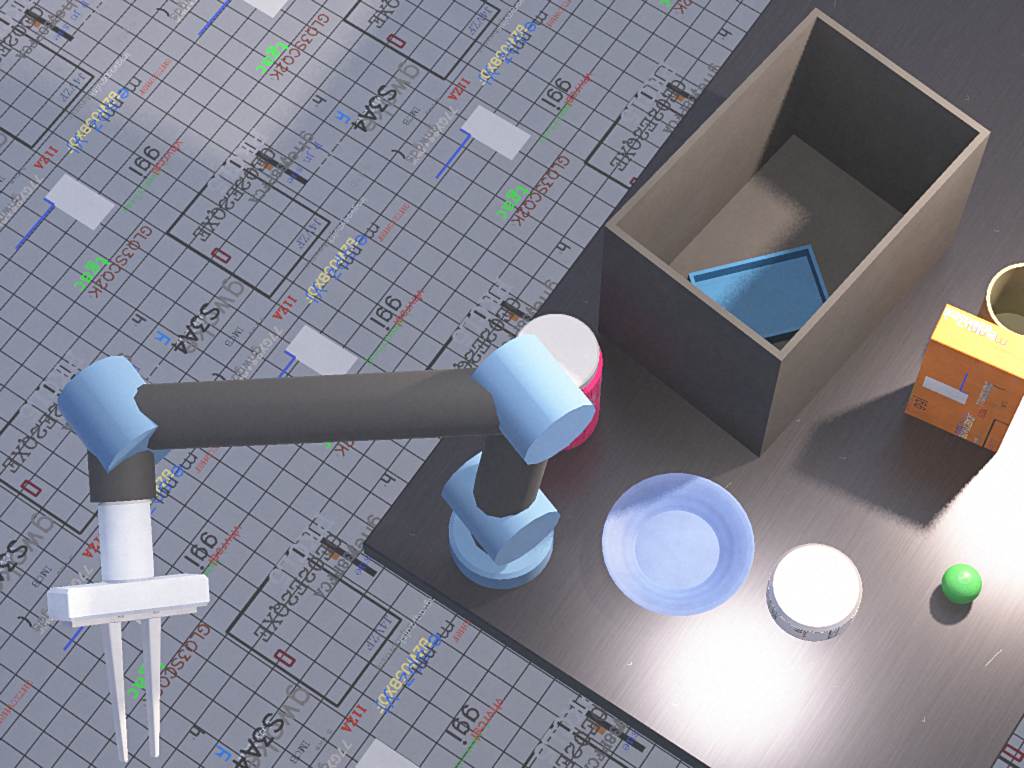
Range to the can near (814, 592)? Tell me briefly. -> Approximately 2.24 meters.
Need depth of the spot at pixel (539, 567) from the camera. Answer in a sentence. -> Its depth is about 2.26 meters.
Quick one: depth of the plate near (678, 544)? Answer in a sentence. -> The camera is 2.29 meters from the plate near (678, 544).
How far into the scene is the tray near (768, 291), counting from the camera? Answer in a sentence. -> It's 2.39 meters away.
